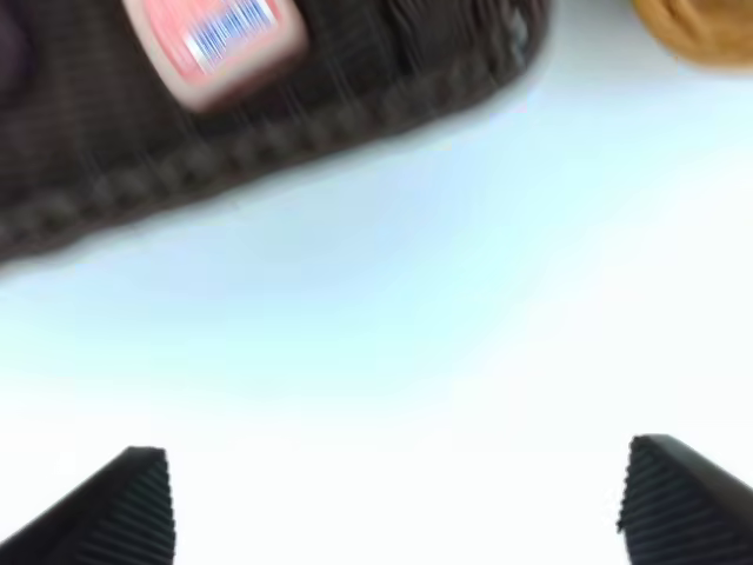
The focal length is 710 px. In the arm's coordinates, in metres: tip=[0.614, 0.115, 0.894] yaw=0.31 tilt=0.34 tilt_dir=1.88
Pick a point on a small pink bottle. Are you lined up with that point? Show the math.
Small pink bottle: pixel (213, 50)
Going straight down, the gripper lands at: (389, 333)
Error right in the image ≈ -0.060 m
Error up in the image ≈ 0.105 m
Image right, in the arm's axes = (cos(yaw), sin(yaw)) = (cos(0.31), sin(0.31)) = (0.952, 0.305)
Image up, in the arm's axes = (-sin(yaw), cos(yaw)) = (-0.305, 0.952)
Move = error right × image right + error up × image up = -0.060 × (0.952, 0.305) + 0.105 × (-0.305, 0.952) = (-0.089, 0.082) m
Goal = tip + move = (0.614, 0.115) + (-0.089, 0.082) = (0.525, 0.197) m
Distance to move = √((-0.089)² + 0.082²) = 0.121 m
Lined up (within 0.02 m)? 0.121 ≥ 0.02, so no
